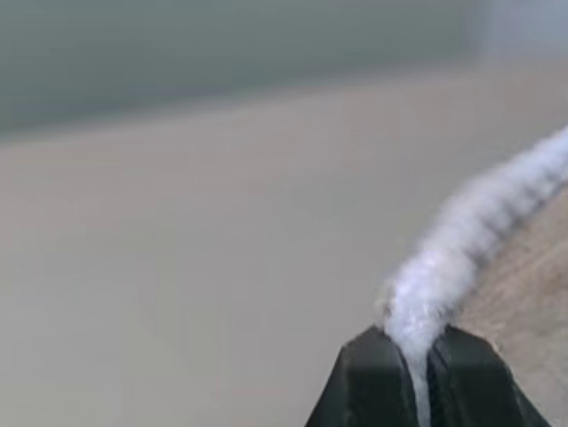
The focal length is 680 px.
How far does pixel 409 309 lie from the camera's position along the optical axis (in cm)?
9.0

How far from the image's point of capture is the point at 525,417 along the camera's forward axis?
68mm

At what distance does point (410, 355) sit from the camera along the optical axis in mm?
83

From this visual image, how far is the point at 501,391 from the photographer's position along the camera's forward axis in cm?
7.1

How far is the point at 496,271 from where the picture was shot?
99mm

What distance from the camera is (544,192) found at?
10.2cm

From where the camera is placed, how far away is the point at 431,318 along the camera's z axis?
0.292 ft
